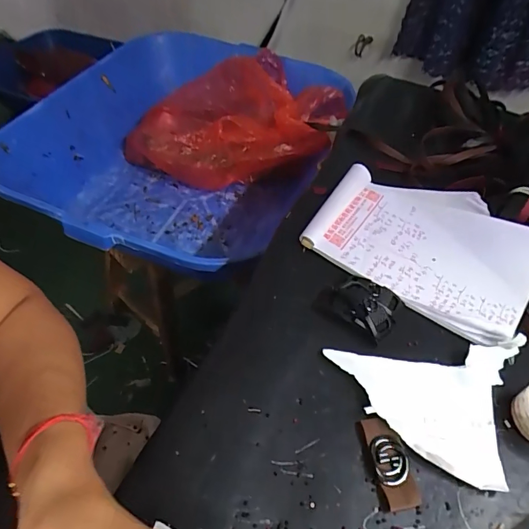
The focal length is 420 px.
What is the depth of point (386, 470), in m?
0.31
